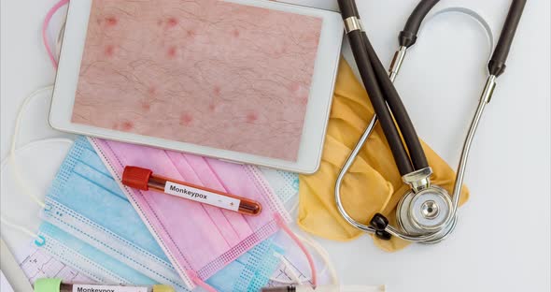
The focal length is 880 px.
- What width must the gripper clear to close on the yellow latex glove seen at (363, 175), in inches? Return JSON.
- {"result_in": 4.5}
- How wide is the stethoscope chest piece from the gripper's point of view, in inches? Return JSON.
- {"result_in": 1.6}
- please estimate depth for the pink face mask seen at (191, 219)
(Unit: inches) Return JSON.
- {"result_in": 26.3}
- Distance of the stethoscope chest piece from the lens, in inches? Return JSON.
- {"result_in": 24.6}
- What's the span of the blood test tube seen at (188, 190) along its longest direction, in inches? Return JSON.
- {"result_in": 4.2}
